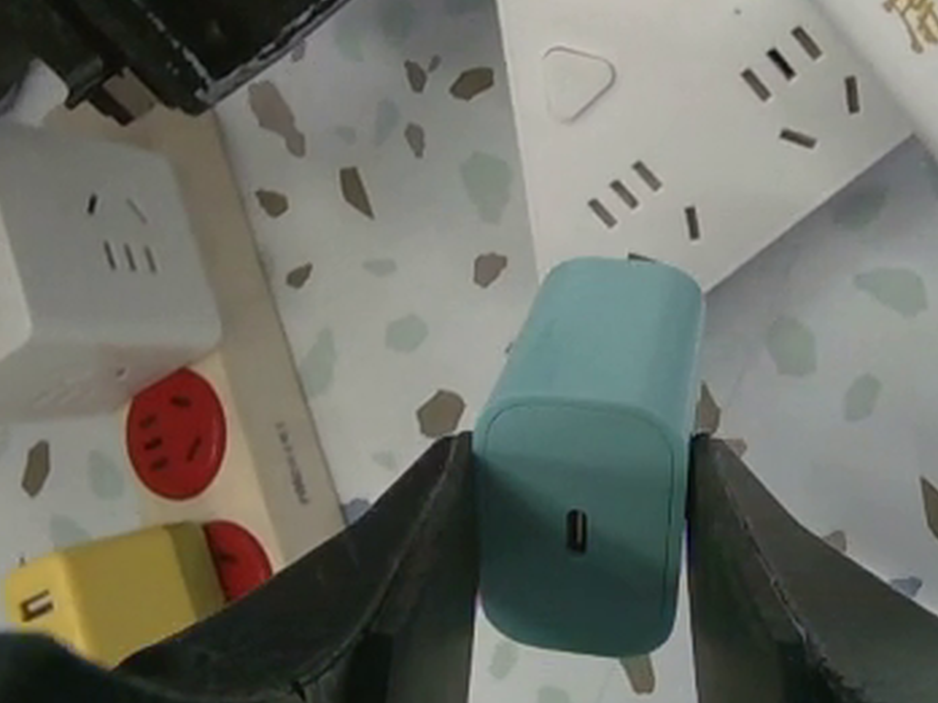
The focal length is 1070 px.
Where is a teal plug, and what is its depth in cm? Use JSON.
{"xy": [586, 421], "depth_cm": 12.9}
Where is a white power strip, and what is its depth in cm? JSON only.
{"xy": [694, 106], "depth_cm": 21.7}
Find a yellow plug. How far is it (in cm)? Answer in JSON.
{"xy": [114, 596], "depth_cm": 25.1}
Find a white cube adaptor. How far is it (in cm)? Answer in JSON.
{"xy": [22, 268], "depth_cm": 24.2}
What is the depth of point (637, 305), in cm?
15.0
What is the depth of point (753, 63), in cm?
21.2
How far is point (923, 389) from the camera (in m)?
0.24
